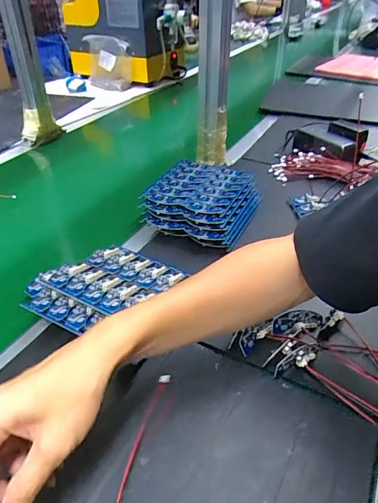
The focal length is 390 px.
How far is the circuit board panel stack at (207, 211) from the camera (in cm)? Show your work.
Opposite edges: (151, 185), (251, 219)
Actual span ≈ 17.5 cm
Span in the image = √((251 - 151)² + (219 - 185)²) = 106 px
Distance = focal length · actual span / span in the image = 390 · 17.5 / 106 = 64.4 cm
